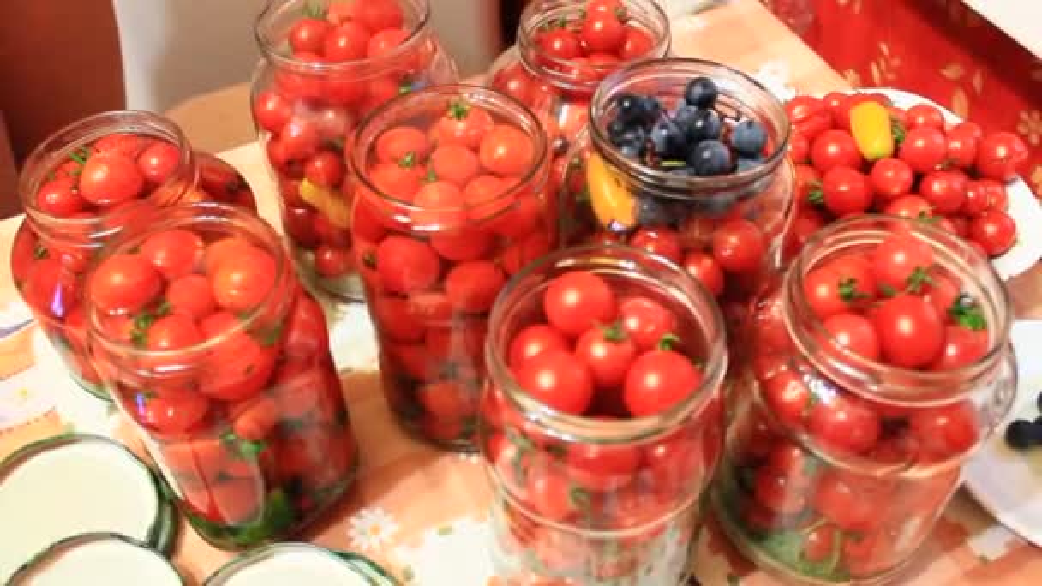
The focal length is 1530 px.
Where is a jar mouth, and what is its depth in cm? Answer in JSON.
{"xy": [624, 271], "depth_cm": 55.8}
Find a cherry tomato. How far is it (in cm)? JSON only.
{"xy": [557, 381], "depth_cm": 51.3}
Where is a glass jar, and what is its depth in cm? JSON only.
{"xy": [444, 240], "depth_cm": 57.0}
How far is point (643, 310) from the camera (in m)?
0.542
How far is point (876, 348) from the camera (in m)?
0.528
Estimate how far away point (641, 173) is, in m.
0.560
